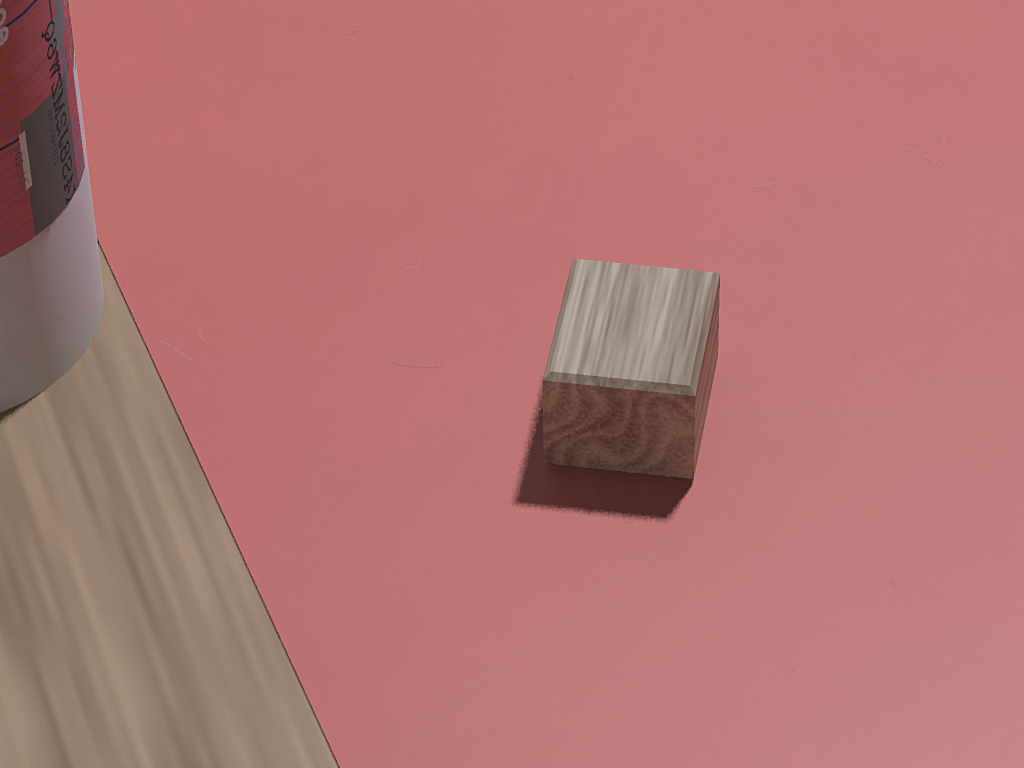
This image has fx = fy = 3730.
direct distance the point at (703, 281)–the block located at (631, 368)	30 millimeters
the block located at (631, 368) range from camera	743 millimeters
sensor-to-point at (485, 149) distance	836 millimeters
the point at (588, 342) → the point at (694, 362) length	22 millimeters
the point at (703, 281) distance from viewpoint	763 millimeters
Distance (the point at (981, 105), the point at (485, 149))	113 millimeters
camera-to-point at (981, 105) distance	845 millimeters
